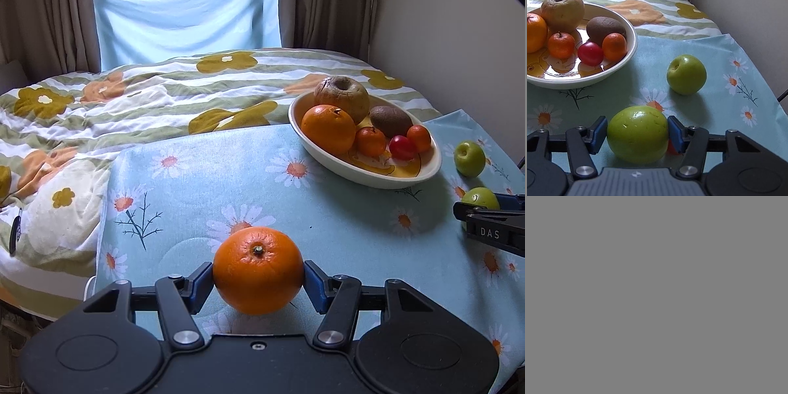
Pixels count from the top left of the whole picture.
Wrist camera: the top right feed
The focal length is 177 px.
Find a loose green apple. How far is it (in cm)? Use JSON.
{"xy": [686, 74], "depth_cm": 21.2}
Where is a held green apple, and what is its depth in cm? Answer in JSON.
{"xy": [637, 133], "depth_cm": 11.7}
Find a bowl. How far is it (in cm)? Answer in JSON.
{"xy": [567, 81], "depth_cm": 16.5}
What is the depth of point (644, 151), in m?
0.117
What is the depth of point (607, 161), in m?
0.153
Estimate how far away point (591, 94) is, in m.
0.204
